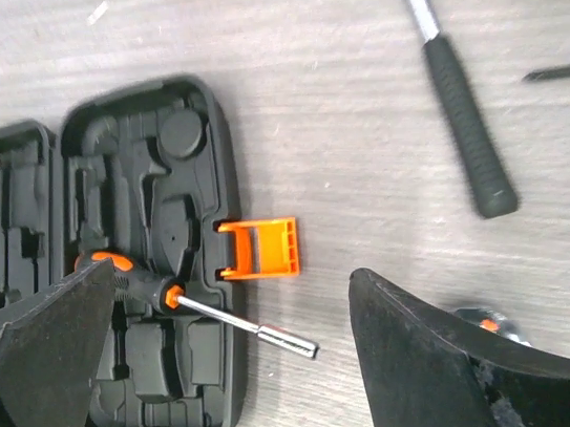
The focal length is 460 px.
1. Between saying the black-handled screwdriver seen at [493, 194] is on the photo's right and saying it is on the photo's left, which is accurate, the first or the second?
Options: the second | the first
the first
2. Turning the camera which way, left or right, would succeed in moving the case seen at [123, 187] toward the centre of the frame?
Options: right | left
left
